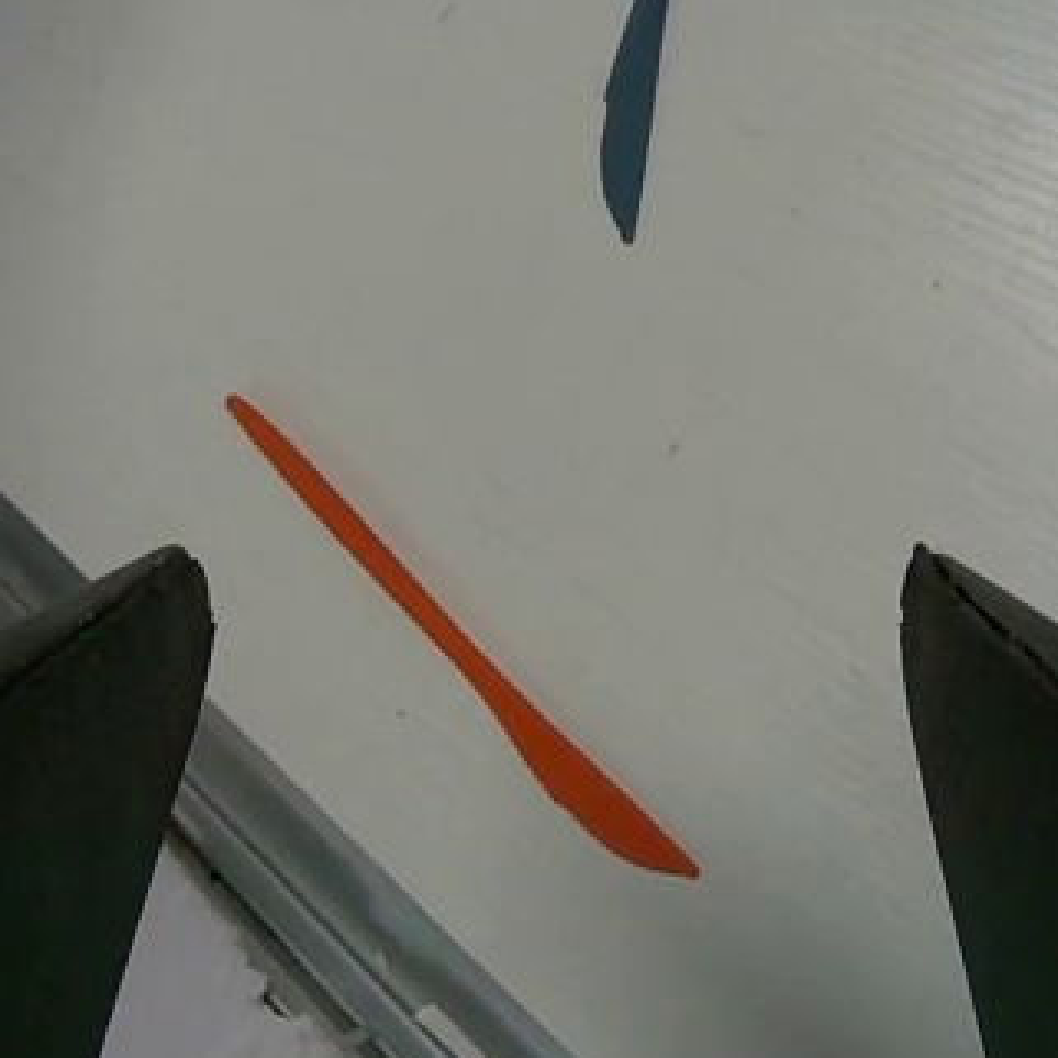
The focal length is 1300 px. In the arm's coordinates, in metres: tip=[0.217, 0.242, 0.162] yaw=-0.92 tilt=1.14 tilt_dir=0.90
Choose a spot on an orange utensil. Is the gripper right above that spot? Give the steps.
Orange utensil: pixel (565, 772)
Spot straight below the gripper: (911, 633)
Error right in the picture: about -0.086 m
Error up in the picture: about -0.032 m
Picture right, in the arm's axes = (cos(yaw), sin(yaw)) = (cos(-0.92), sin(-0.92)) = (0.606, -0.796)
Picture up, in the arm's axes = (-sin(yaw), cos(yaw)) = (0.796, 0.606)
Move = error right * picture right + error up * picture up = -0.086 * (0.606, -0.796) + (-0.032) * (0.796, 0.606) = (-0.078, 0.049) m
New position = tip + move = (0.217, 0.242) + (-0.078, 0.049) = (0.139, 0.291) m
Distance to move = sqrt((-0.078)^2 + 0.049^2) = 0.092 m
Lined up (within 0.02 m)? 0.092 >= 0.02, so no
